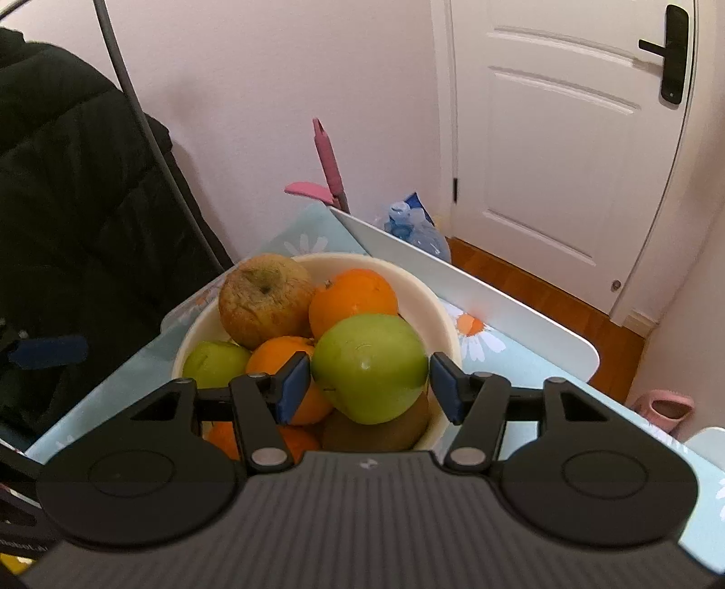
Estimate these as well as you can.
If the only one of the wrinkled brown apple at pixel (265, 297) and the large green fruit at pixel (371, 360) left unmoved is the one nearest the lens, is the large green fruit at pixel (371, 360) left unmoved? yes
With one ping from a sonar on the camera, would it pick up the echo off the large green fruit at pixel (371, 360) after the one off the wrinkled brown apple? no
